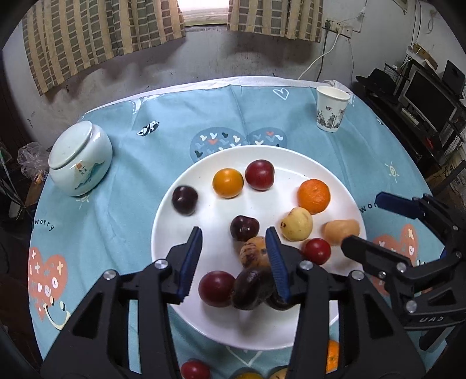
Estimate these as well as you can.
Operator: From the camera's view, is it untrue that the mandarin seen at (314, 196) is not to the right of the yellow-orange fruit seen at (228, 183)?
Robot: yes
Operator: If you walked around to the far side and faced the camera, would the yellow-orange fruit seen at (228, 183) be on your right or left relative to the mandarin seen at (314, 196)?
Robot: right
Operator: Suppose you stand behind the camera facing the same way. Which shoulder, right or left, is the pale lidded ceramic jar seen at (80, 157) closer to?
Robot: left
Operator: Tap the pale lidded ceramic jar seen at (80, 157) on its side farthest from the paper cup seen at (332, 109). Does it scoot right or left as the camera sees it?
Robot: right
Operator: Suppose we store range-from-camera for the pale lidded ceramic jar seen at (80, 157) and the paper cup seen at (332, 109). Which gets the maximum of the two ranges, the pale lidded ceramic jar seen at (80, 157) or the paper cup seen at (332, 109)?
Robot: the paper cup
